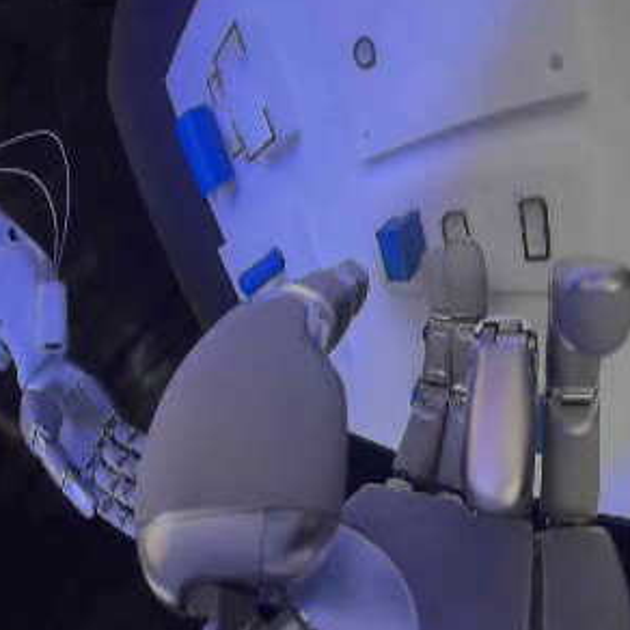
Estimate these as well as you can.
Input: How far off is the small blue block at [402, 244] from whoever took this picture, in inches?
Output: Around 4.7 inches.
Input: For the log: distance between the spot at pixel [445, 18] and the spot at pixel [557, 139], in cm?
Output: Straight line: 5.3 centimetres.
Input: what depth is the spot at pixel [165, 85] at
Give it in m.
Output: I'd estimate 0.255 metres.
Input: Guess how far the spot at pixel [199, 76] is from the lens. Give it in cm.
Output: 19.4 centimetres from the camera.
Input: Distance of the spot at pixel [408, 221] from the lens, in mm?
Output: 122 millimetres.
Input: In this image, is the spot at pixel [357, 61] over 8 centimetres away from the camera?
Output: Yep
